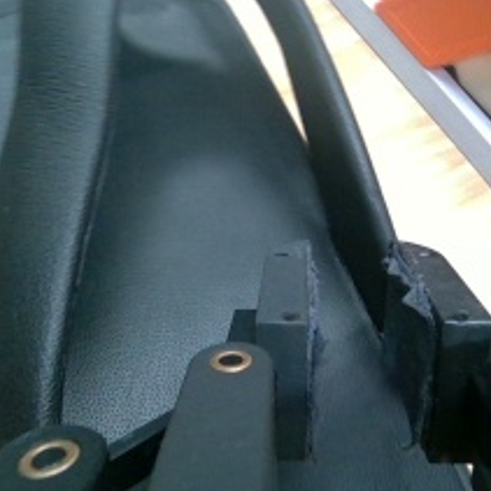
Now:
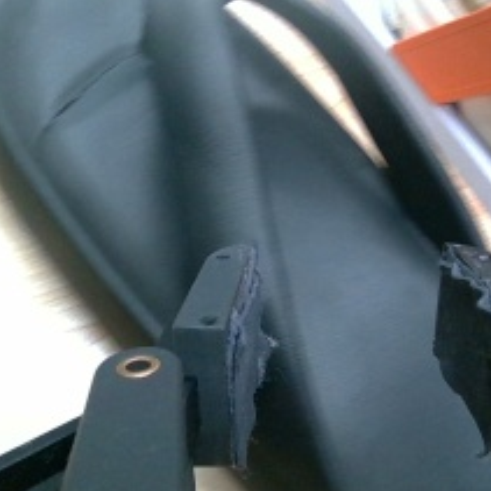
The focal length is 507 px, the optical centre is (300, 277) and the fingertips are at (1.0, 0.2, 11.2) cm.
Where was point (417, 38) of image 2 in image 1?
out of view
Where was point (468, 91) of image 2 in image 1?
[466, 50]
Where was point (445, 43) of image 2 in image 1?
out of view
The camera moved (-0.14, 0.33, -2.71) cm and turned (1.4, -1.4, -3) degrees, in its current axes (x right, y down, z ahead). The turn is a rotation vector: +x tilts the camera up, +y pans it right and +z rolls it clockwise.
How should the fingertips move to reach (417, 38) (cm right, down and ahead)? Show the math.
Same point in image 1: out of view, so can't triangulate
Depth ≈ 21.7 cm
Right of the camera = (x − centre x) × depth / focal length = (417 − 300) × 21.7 / 507 = 5.0 cm
Down from the camera = (y − centre y) × depth / focal length = (38 − 277) × 21.7 / 507 = -10.2 cm
From the fingertips = (right, down, depth) − fingertips = (5.0, -10.2, 21.7) − (1.0, 0.2, 11.2) = (4.0, -10.4, 10.5) cm
If I closed now, would that point be between the fingertips? no
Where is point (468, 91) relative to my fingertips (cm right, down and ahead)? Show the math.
Same point in image 1: (466, 50)
Lens distortion: small
With the camera's turn undone = (466, 50) rotated by (-1.4, 1.4, 3) degrees = (489, 72)
Shift in x = 489 − 468 = 21 px
Pixels from centre = 489 − 300 = 189 px
Depth = (focal length × move right − pixels from centre × move ahead) / shift = (507 × (-0.14) − 189 × (-2.71)) / 21 = (-70.98 − (-512.19)) / 21 = 441.21 / 21 = 21.0 cm
Right of the camera = (x − centre x) × depth / focal length = (468 − 300) × 21.0 / 507 = 7.0 cm
Down from the camera = (y − centre y) × depth / focal length = (91 − 277) × 21.0 / 507 = -7.7 cm
From the fingertips = (right, down, depth) − fingertips = (7.0, -7.7, 21.0) − (1.0, 0.2, 11.2) = (6.0, -7.9, 9.8) cm
If I closed now, would that point be between the fingertips? no
